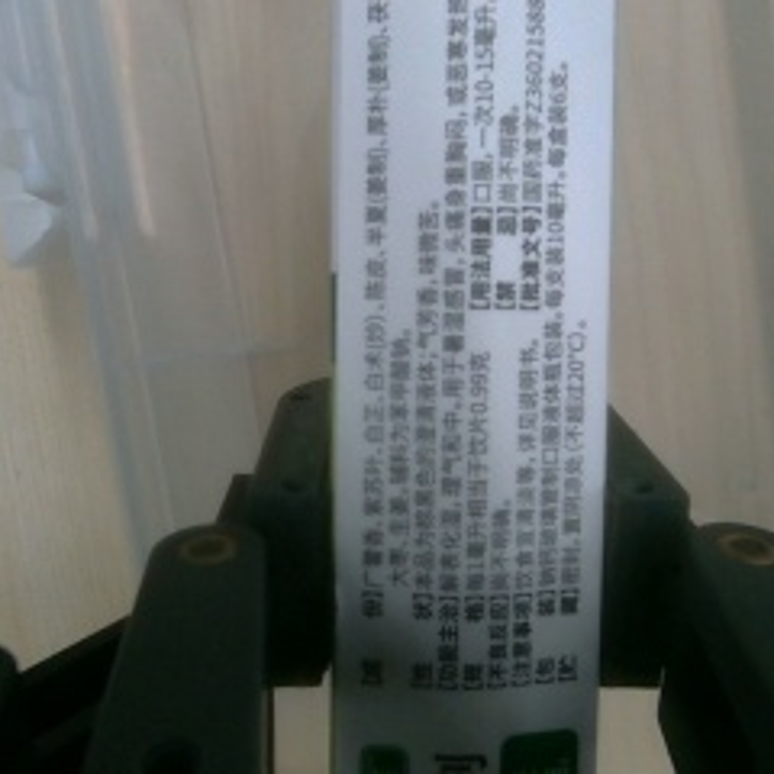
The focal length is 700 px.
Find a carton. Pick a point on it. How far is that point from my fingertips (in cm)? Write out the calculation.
Where the fingertips would meet: at (425, 427), depth ≈ 11.2 cm
Carton: at (472, 304), depth ≈ 6.9 cm
Ahead = object depth - fingertip depth = 6.9 - 11.2 = -4.3 cm
Right of the fingertips ≈ 0.1 cm
Down from the fingertips ≈ -1.5 cm
Straight-line distance = √(ahead² + right² + down²) = √((-4.3)² + 0.1² + (-1.5)²) = 4.6 cm
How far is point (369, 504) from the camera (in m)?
0.07
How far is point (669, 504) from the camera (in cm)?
7.6
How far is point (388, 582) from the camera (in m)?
0.07
